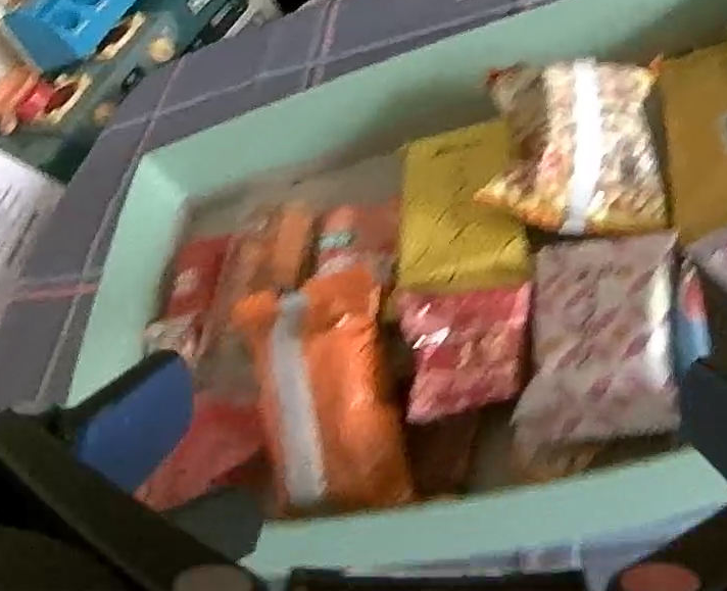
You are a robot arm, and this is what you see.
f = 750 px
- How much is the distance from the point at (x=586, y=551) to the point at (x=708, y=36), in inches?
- 10.3in
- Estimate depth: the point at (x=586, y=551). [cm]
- 25.5cm
